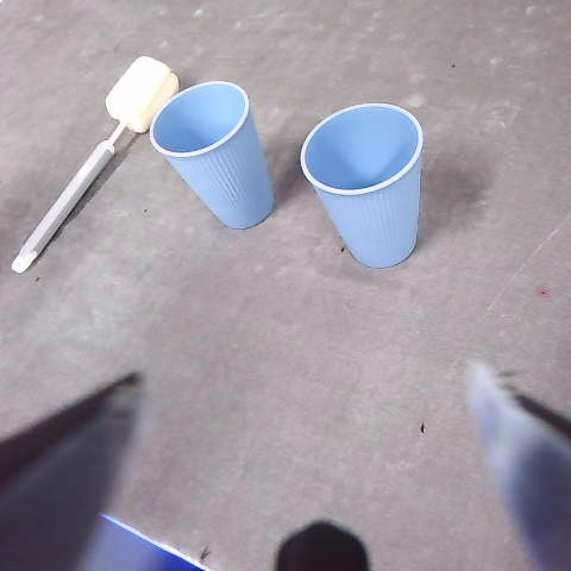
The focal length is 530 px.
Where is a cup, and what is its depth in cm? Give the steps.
Position in the image: (202, 130)
Edges: (177, 94), (273, 202)
Size in pixels = sqrt((273 - 177)^2 + (202 - 94)^2) = 144 px
Actual size: about 11.9 cm
Distance from the camera = focal length * actual size / size in pixels = 530 * 11.9 / 144 = 43.8 cm
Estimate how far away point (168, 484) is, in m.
0.382
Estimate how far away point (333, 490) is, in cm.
35.1
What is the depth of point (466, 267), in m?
0.414
